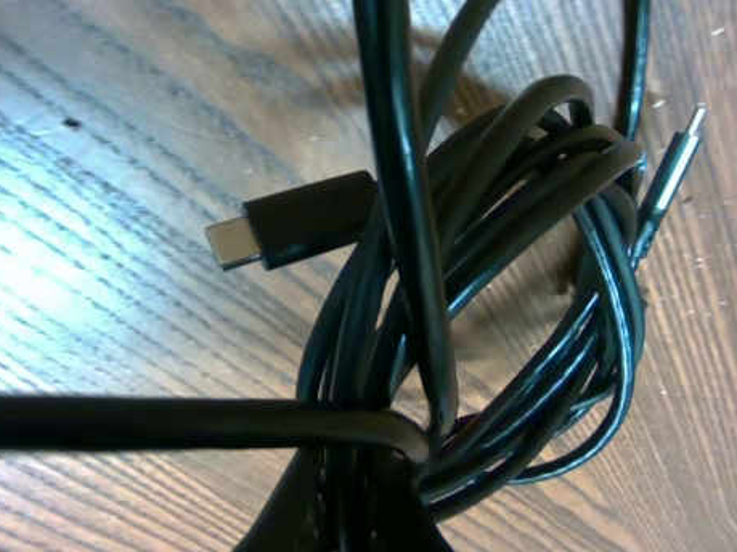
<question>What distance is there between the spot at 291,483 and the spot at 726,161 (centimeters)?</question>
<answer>The direct distance between the spot at 291,483 and the spot at 726,161 works out to 17 centimeters.</answer>
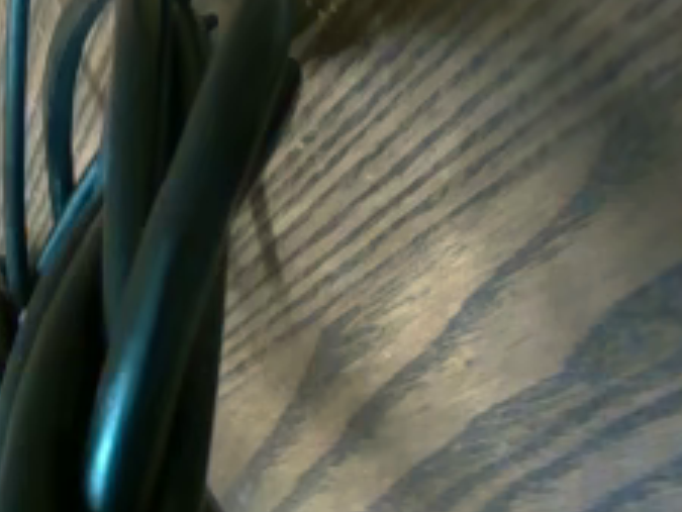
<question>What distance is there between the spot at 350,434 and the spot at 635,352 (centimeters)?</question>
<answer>The direct distance between the spot at 350,434 and the spot at 635,352 works out to 7 centimeters.</answer>
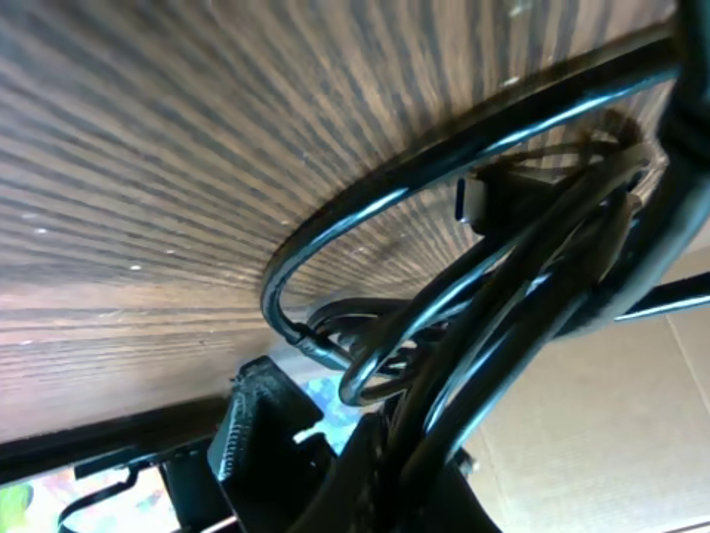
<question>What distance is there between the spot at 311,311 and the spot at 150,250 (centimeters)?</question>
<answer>The direct distance between the spot at 311,311 and the spot at 150,250 works out to 10 centimeters.</answer>
